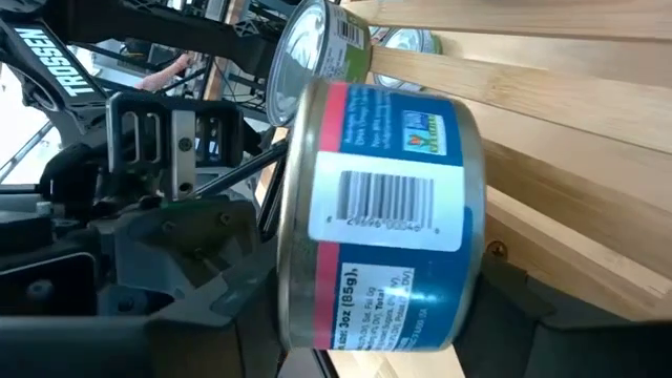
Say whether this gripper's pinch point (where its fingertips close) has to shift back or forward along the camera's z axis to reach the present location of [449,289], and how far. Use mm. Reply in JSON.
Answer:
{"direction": "back", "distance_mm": 33}

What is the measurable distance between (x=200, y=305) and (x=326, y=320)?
3.1cm

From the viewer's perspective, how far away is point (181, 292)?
0.143 m

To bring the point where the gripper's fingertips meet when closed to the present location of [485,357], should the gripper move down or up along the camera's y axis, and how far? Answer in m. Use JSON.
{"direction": "down", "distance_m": 0.021}

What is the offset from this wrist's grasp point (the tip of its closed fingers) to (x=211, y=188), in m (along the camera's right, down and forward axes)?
(-0.072, -0.019, 0.066)

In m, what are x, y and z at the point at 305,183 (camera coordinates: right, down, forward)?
(-0.006, -0.001, 0.075)

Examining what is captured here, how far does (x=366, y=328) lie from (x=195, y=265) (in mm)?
93

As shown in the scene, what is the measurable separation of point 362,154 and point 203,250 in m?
0.107

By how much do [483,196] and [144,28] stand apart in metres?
0.484

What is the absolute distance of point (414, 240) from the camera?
0.074 m

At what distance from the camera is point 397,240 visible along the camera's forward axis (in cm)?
7.4

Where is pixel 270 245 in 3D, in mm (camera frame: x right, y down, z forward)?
(-16, 15, 90)

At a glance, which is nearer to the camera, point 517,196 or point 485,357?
point 485,357

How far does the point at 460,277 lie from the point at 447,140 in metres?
0.032

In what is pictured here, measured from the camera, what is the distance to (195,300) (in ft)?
0.205

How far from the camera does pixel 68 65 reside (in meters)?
0.303

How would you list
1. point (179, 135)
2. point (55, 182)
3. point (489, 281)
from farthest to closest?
point (55, 182) → point (179, 135) → point (489, 281)

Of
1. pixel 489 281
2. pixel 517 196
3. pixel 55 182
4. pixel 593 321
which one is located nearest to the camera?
pixel 593 321

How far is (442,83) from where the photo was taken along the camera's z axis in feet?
0.501

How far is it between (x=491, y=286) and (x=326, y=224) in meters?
0.038

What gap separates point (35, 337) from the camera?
36 mm

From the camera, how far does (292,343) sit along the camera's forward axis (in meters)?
0.087

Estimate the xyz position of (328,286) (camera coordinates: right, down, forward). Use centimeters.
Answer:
(-0.1, 2.1, 7.6)

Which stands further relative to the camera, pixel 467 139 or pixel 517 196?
pixel 517 196

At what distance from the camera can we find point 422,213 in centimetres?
7.5

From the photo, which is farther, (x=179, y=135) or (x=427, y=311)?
(x=179, y=135)

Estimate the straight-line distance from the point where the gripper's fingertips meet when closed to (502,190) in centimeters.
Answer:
5.4
